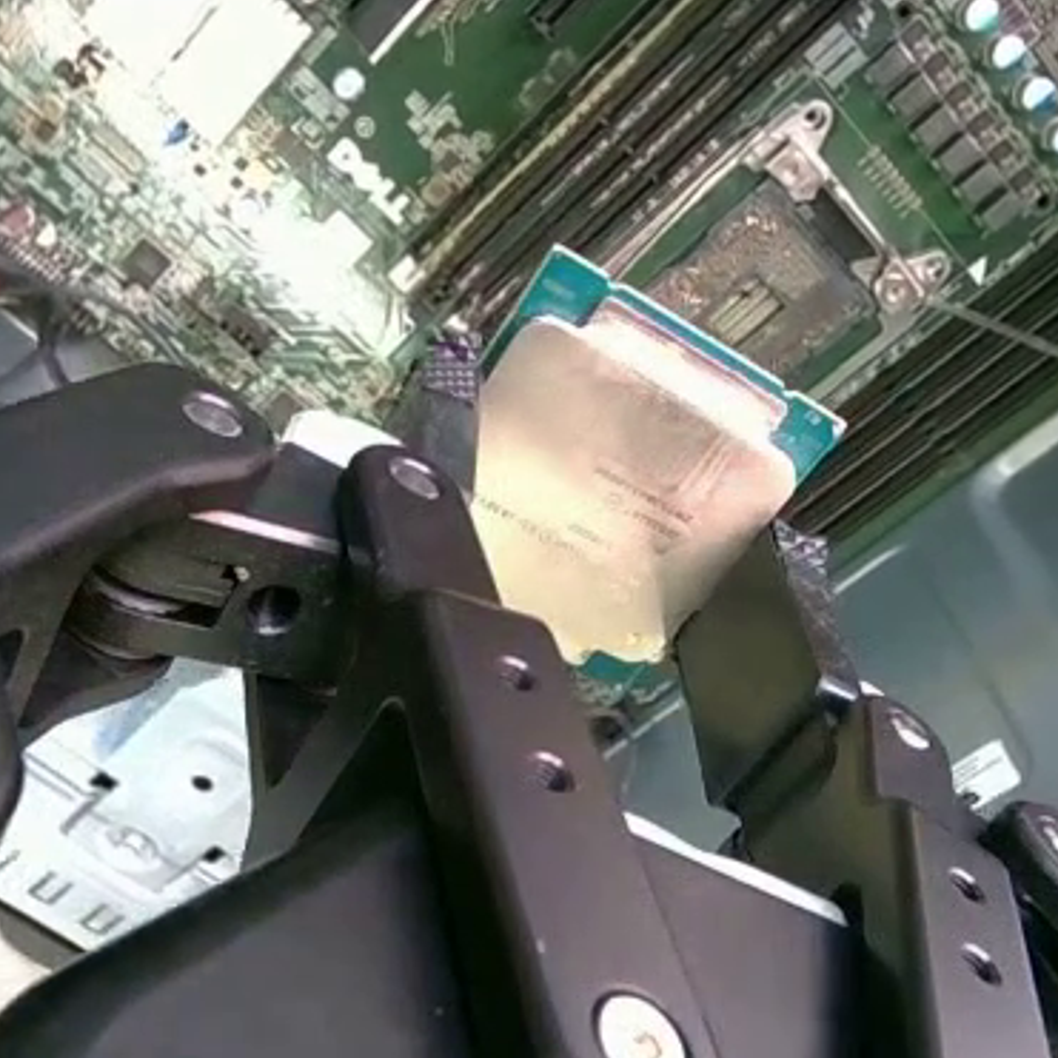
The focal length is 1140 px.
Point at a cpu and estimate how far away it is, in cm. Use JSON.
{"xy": [620, 520], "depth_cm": 14.7}
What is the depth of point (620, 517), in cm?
14.7
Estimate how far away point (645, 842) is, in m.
0.088
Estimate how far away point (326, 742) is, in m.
0.097
